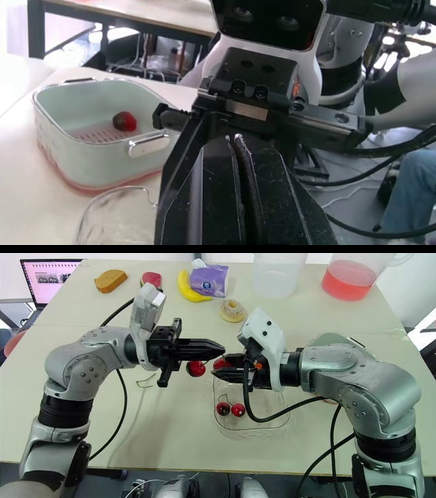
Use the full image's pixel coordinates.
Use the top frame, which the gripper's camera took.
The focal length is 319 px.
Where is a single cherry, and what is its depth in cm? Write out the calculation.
Location: (125, 120)
Opposite edges: (113, 121), (136, 121)
Apparent size = 136 - 113 = 23 px
Physical size ≈ 3.2 cm
Depth = focal length · physical size / apparent size = 319 · 3.2 / 23 = 44.4 cm
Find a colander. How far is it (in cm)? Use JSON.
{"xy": [82, 101], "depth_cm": 42.9}
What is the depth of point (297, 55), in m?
0.14
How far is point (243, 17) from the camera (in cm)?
12.4
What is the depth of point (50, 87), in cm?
38.8
